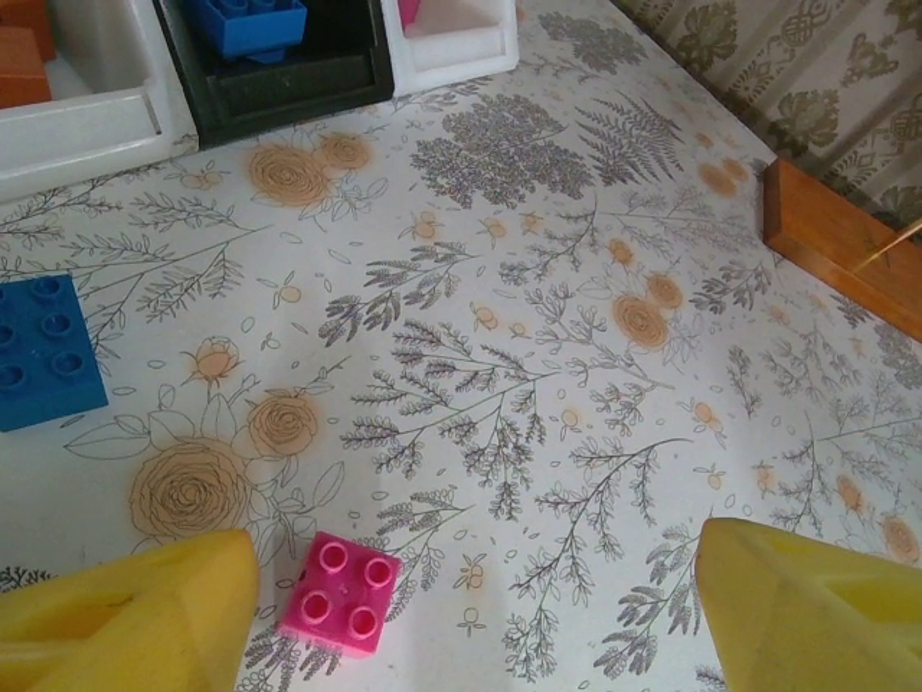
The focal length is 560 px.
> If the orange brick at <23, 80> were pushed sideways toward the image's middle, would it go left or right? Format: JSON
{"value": "right"}
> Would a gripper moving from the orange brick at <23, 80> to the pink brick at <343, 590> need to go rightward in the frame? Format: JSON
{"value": "yes"}
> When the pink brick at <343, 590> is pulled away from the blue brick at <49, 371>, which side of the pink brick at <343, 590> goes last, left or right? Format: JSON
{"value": "left"}
